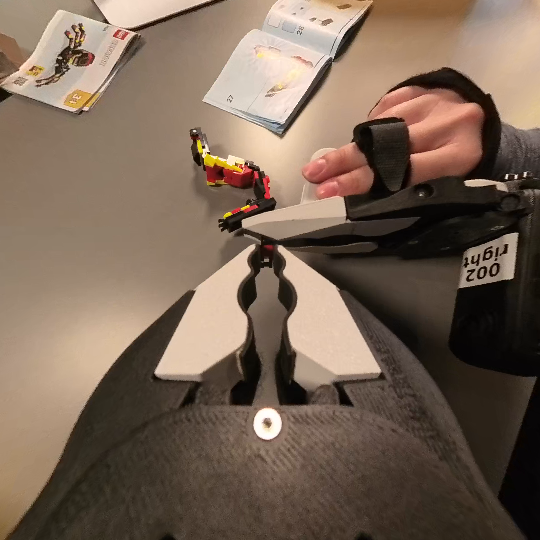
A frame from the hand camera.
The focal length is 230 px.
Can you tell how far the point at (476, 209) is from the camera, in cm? The depth is 11.6cm.
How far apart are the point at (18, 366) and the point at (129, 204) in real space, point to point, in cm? That's roughly 15.4cm.
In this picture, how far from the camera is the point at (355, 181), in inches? I'd estimate 5.1in.
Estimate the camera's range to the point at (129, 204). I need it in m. I'd say 0.218m.
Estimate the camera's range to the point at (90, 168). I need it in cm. I'd estimate 23.0cm.
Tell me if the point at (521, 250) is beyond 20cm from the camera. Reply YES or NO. NO
